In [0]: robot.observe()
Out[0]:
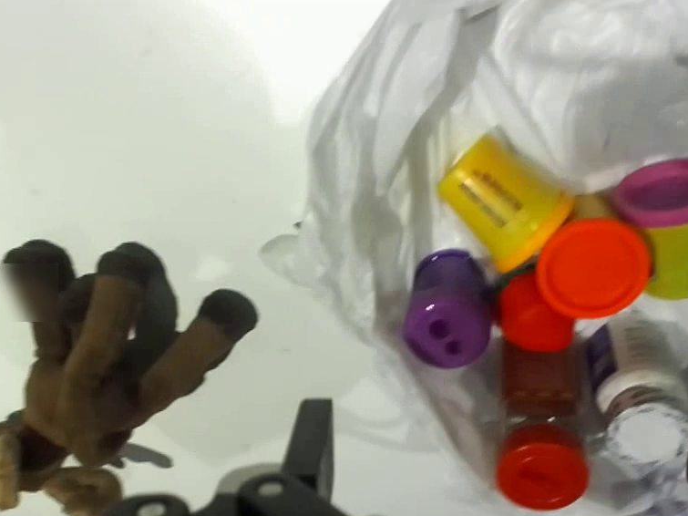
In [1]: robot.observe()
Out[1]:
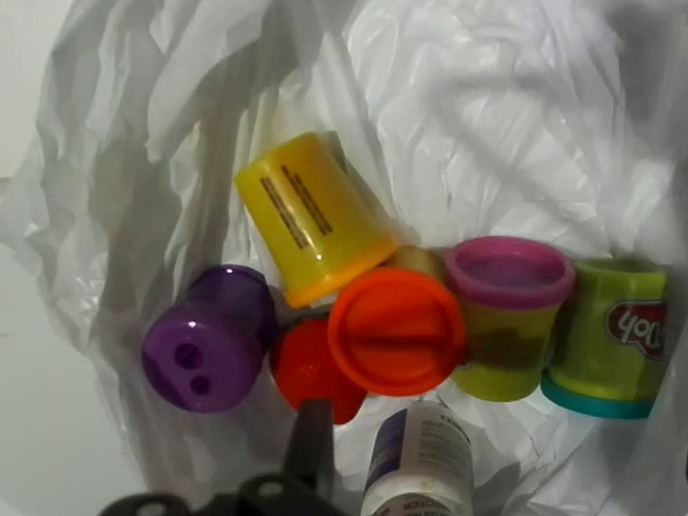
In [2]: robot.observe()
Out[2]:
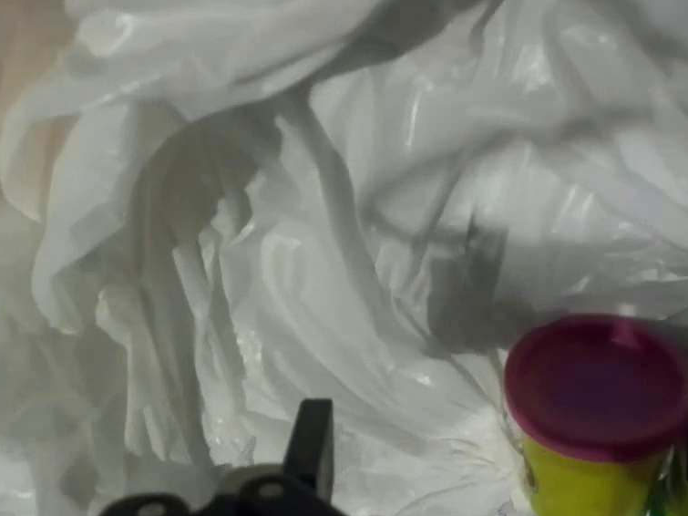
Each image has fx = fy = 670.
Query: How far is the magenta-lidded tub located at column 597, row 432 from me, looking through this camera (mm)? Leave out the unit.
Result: 175
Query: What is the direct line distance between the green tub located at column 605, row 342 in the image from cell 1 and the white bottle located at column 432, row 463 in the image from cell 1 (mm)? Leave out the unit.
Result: 83
